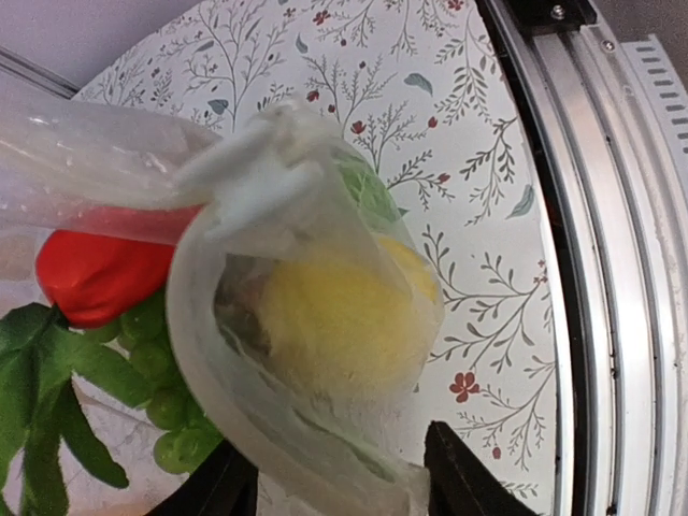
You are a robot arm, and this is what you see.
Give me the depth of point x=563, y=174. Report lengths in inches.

7.9 in

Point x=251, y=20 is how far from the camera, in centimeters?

34.8 cm

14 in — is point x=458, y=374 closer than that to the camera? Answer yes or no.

Yes

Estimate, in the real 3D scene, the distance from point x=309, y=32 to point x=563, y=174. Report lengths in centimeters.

26.0 cm

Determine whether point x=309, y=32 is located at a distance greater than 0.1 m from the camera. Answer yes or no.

Yes

